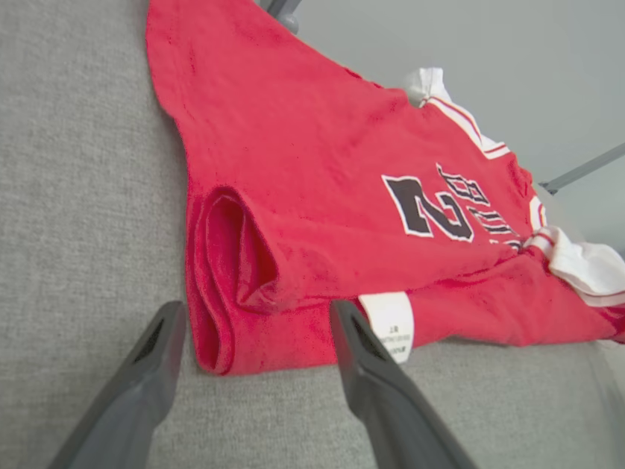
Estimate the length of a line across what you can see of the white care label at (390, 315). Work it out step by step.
Physical size ≈ 2.8 cm
Opposite edges: (381, 293), (408, 356)
Size in pixels = √((408 − 381)² + (356 − 293)²) = 69 px
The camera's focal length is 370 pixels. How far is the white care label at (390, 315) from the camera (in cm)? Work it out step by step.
Distance from the camera = focal length × physical size / size in pixels = 370 × 2.8 / 69 = 15.0 cm
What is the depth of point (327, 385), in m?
0.140
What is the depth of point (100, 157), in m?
0.131
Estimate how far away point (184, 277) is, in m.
0.127
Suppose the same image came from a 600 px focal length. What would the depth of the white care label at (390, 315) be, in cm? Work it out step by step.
Distance from the camera = focal length × physical size / size in pixels = 600 × 2.8 / 69 = 24.3 cm
